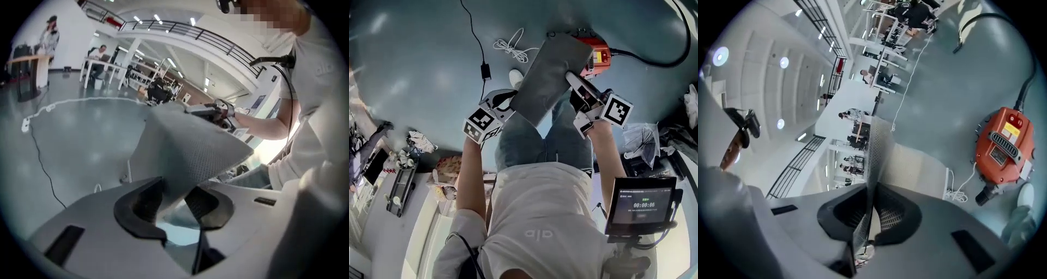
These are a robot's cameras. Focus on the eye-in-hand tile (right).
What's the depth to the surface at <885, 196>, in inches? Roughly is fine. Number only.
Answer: 3
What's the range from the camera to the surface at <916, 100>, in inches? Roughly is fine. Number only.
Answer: 47
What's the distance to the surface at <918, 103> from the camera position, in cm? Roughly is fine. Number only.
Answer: 116
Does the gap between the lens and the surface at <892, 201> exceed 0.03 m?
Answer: yes
